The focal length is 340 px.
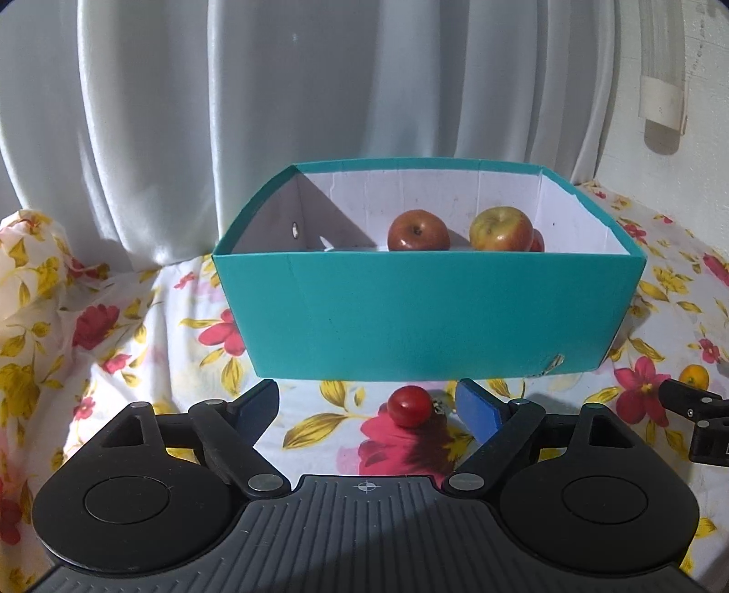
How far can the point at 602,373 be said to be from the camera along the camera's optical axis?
0.741ft

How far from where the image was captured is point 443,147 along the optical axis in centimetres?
46.4

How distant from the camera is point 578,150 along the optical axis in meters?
0.55

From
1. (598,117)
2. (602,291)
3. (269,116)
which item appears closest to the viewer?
(602,291)

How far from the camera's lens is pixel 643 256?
0.546 feet

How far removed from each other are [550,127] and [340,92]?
382 millimetres

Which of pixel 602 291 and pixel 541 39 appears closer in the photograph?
pixel 602 291

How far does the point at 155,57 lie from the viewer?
25.3 cm

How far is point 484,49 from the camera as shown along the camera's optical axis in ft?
1.22

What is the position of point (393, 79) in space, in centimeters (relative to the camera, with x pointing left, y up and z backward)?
(-3.8, 29.2, -38.0)

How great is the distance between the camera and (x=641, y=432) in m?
0.18

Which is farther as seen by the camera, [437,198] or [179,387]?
[437,198]

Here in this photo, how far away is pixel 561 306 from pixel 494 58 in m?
0.41

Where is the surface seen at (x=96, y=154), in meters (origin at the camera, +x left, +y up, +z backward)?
(0.317, 0.173, -0.280)

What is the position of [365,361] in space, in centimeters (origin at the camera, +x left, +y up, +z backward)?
(-0.1, -4.2, -23.4)

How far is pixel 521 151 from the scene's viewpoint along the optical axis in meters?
0.50

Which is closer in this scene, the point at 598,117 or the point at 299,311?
the point at 299,311

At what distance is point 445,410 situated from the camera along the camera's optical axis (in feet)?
0.73

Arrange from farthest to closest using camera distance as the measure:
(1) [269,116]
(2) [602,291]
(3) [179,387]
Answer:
(1) [269,116] > (3) [179,387] > (2) [602,291]

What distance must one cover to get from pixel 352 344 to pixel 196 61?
0.36 m

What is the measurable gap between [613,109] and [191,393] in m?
0.84

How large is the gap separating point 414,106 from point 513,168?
0.562 ft

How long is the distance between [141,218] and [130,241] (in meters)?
0.04
